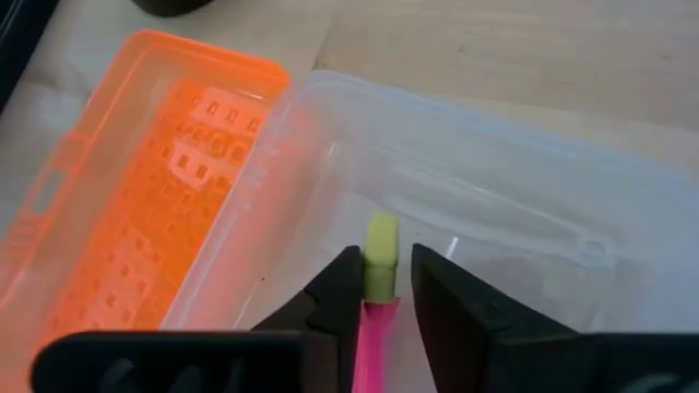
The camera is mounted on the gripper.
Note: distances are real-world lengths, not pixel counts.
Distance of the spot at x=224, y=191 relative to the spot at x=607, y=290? approx. 0.161 m
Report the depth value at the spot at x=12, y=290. approx. 0.205 m
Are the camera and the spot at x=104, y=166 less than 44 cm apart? yes
